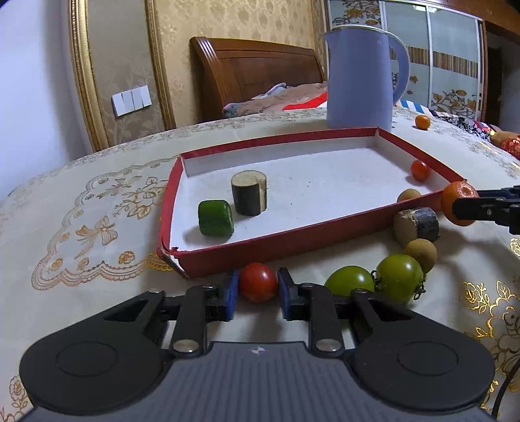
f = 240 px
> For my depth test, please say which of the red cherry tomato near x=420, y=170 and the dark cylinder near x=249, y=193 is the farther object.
red cherry tomato
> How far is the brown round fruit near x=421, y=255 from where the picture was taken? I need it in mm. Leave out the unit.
150
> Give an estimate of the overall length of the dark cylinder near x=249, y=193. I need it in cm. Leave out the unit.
4.8
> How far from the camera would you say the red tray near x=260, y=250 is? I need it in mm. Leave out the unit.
173
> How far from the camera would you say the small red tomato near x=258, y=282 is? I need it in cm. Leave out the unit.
13.7
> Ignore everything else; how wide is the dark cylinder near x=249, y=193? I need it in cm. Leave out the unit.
3.4
